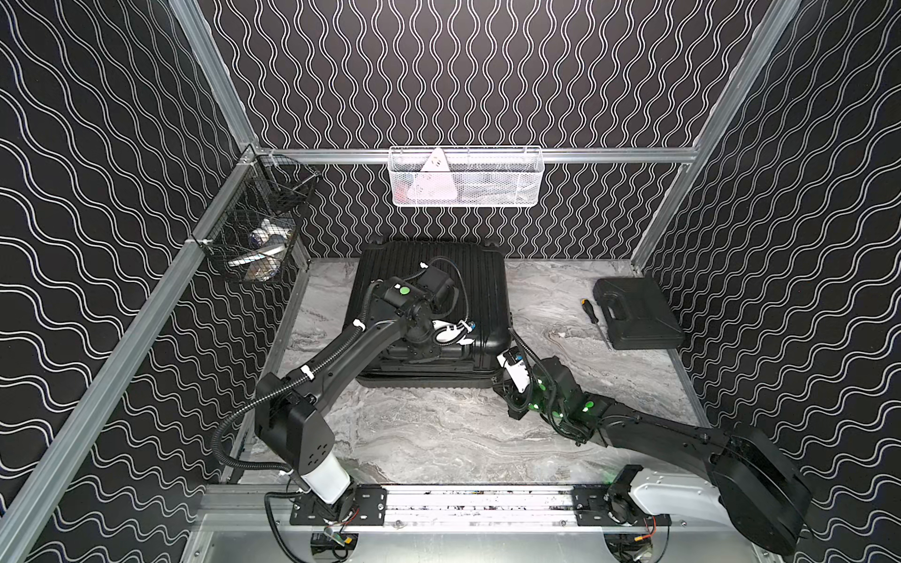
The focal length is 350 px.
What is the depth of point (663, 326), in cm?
98.1
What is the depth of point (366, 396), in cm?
91.8
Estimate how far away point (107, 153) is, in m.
0.545
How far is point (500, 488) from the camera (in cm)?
78.9
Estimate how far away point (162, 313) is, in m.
0.619
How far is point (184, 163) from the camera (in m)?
0.714
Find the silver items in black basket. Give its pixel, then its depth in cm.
(267, 242), 87.2 cm
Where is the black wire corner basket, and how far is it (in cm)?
(250, 235), 85.6 cm
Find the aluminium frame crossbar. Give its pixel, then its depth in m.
(264, 154), 0.928 m
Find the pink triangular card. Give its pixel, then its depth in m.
(435, 182), 0.885 m
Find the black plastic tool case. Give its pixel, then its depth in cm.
(637, 312), 102.0 cm
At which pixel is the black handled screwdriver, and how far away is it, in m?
(588, 307), 1.082 m
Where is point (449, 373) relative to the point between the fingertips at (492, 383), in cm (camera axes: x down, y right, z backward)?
-2.5, -10.3, 0.6
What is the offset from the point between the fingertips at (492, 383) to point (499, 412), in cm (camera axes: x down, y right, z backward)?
9.0, 2.3, -5.9
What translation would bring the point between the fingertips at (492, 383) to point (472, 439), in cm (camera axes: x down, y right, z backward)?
14.0, -4.6, -1.5
